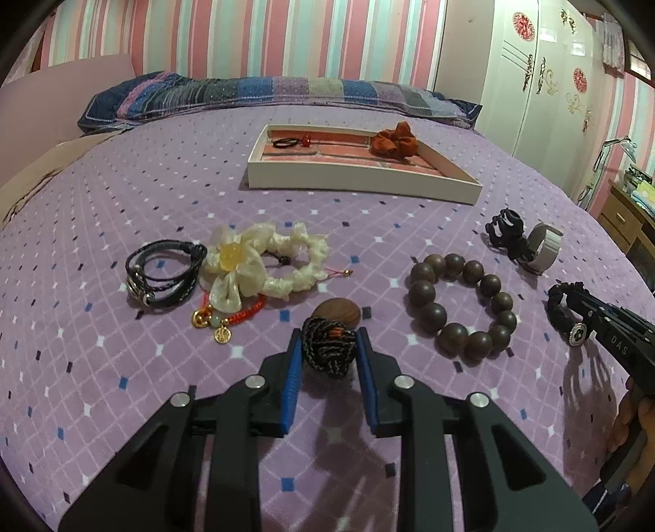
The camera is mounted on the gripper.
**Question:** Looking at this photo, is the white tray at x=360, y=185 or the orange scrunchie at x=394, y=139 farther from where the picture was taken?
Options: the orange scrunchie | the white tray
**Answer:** the orange scrunchie

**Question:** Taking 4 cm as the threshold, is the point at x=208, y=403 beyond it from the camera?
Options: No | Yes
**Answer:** Yes

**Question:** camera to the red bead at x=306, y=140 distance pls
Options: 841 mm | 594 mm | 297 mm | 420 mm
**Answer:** 420 mm

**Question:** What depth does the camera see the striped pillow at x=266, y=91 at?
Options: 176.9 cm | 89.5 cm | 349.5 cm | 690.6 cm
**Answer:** 89.5 cm

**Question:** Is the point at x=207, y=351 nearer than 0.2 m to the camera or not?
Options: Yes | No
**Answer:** Yes

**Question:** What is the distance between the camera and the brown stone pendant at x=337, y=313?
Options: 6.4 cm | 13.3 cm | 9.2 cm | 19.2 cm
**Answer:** 13.3 cm

